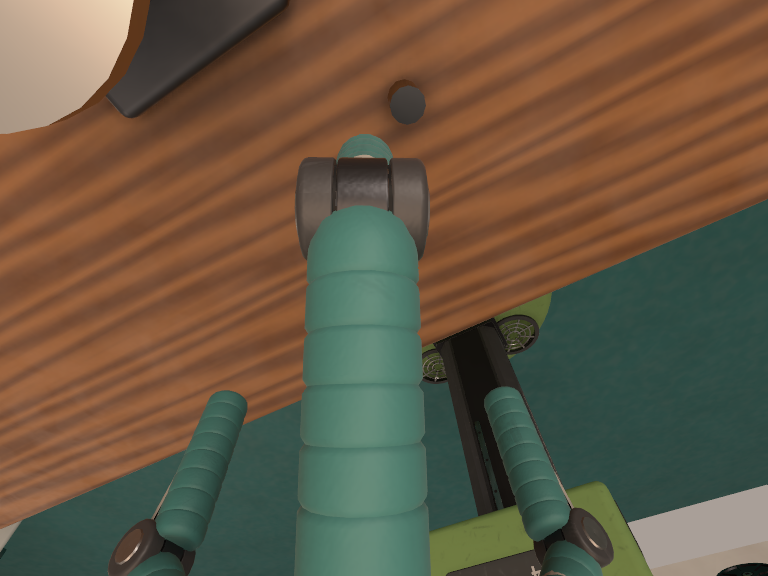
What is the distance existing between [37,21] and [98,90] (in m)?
0.020

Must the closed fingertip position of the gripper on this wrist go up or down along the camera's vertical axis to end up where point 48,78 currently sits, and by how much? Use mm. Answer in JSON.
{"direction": "up", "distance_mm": 79}

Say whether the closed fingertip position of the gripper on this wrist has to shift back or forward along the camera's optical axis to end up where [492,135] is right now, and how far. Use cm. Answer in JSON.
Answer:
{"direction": "forward", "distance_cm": 12.7}

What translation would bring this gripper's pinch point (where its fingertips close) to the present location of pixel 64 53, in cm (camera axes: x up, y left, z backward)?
(8.5, 8.8, 1.5)

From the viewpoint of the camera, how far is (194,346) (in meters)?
0.349

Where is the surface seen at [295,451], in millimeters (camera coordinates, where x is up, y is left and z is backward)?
(-703, 380, -1708)

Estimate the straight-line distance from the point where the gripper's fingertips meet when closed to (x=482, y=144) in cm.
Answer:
18.5

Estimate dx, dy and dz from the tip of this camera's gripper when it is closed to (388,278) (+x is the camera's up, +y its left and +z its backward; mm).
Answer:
(17, -6, 89)

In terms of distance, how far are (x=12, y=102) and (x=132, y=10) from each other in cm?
5.0

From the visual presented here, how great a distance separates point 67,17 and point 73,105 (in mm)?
24

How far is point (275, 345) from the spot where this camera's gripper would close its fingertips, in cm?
24.0

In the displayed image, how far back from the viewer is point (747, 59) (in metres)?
0.240

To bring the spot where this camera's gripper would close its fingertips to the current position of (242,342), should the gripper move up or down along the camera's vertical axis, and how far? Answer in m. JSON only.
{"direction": "down", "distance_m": 0.031}

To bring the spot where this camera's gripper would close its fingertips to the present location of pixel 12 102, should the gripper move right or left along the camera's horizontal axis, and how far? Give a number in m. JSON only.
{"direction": "left", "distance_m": 0.109}

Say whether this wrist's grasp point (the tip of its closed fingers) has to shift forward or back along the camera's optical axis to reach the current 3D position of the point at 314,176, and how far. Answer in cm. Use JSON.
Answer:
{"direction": "back", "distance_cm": 8.4}

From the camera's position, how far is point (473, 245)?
11.95 inches

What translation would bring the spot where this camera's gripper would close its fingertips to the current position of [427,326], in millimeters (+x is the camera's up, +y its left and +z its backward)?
(-17, -44, -214)

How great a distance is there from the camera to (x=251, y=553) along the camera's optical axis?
7.223 ft

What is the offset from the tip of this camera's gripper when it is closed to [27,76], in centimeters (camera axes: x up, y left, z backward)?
(8.0, 10.1, 1.3)

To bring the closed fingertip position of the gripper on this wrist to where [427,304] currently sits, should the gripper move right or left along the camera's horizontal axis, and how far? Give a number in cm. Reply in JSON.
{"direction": "right", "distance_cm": 4.2}
